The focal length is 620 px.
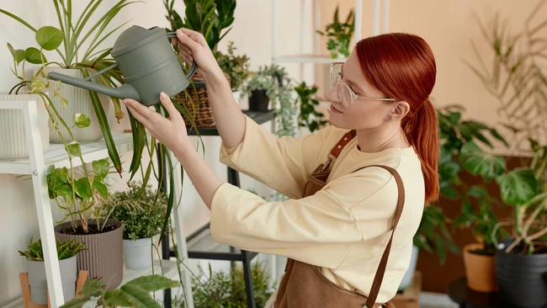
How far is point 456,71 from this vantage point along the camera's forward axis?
360 centimetres

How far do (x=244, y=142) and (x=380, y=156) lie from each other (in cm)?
35

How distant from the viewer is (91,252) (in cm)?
128

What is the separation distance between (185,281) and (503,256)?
5.96 ft

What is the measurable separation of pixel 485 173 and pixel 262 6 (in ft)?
4.12

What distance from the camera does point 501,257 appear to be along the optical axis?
290cm

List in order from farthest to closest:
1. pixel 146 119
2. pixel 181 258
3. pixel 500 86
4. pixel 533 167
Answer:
pixel 500 86 → pixel 533 167 → pixel 181 258 → pixel 146 119

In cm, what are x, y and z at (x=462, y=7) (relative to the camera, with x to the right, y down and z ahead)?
(106, -83, 351)

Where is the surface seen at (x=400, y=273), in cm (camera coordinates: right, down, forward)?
(28, 27, 139)

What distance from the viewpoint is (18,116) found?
1.12m

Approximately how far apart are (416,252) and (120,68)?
8.21 ft

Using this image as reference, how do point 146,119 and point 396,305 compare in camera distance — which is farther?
point 396,305

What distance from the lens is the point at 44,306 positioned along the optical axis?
124 centimetres

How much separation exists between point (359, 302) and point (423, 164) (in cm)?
34

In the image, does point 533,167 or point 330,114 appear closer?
point 330,114

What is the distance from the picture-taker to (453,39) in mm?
3564

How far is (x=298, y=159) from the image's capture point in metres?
1.57

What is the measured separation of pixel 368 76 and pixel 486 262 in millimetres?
2164

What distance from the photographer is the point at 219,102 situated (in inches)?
57.6

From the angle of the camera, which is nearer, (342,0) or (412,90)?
(412,90)

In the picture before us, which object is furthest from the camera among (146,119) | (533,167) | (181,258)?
(533,167)

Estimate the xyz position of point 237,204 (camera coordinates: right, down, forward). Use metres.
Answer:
(-0.07, 0.10, 1.20)

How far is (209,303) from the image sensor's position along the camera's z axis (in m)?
2.11
